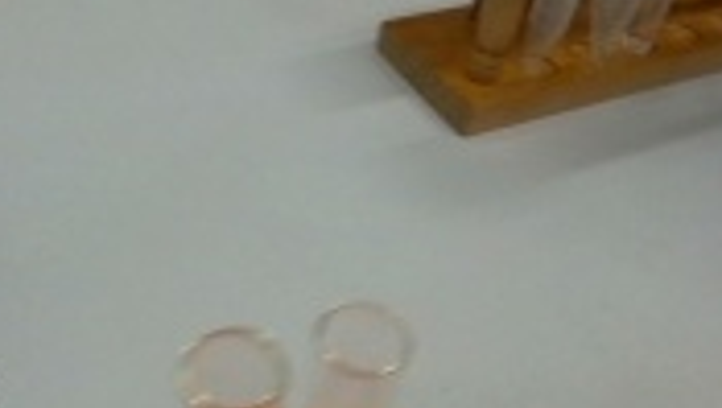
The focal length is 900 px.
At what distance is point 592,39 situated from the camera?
1.251ft

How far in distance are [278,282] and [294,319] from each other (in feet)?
0.05

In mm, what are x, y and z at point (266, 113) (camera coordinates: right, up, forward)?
(-37, 36, 348)

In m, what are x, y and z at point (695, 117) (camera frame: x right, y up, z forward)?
(0.144, 0.038, 0.393)

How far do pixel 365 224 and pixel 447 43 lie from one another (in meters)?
0.11

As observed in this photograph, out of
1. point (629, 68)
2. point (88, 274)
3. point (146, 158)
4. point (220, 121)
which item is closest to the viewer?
point (88, 274)

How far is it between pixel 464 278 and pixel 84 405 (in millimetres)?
126

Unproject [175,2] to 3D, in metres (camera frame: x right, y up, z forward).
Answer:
(-0.084, 0.092, 0.399)

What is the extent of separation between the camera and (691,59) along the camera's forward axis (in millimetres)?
408

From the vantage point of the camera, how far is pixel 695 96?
0.41m

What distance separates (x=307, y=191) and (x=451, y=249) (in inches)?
2.14

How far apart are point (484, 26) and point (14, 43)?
189mm

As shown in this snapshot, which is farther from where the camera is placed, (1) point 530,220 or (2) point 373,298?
(1) point 530,220

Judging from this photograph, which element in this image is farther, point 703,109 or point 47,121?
point 703,109

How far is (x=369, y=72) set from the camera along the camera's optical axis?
14.97 inches

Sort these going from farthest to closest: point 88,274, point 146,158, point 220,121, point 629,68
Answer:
point 629,68 > point 220,121 > point 146,158 > point 88,274

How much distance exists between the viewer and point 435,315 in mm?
284

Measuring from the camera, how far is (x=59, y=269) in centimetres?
27.2

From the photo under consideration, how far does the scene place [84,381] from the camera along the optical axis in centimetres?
24.4

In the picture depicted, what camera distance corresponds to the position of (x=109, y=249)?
282 mm

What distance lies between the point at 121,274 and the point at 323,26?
0.17 meters

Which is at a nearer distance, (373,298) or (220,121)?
(373,298)

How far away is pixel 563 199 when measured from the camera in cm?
33.5
